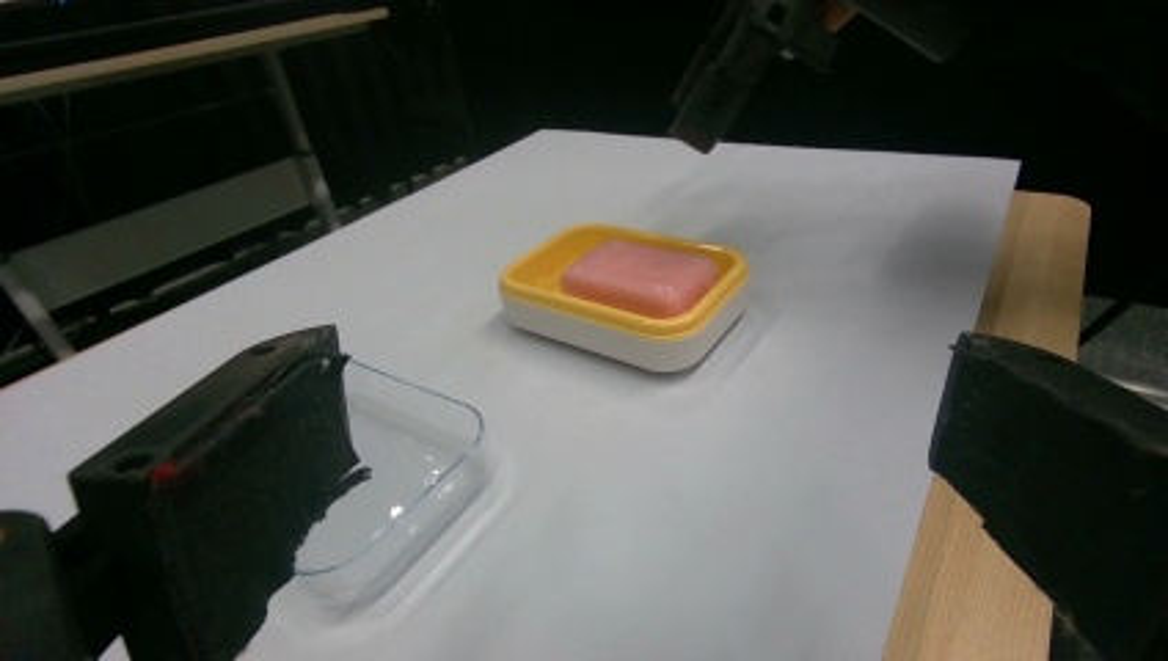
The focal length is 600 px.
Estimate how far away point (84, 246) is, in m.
1.563
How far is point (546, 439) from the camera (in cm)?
28.5
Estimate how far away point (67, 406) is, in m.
0.362
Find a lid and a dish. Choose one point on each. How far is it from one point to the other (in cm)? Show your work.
Lid: at (414, 466), depth ≈ 28.0 cm
Dish: at (621, 337), depth ≈ 30.5 cm
Difference in the image plane ≈ 11.6 cm
Depth difference = 30.5 − 28.0 = 2.5 cm
Total distance = √(difference in the image plane² + depth difference²) = √(11.6² + 2.5²) = 11.9 cm
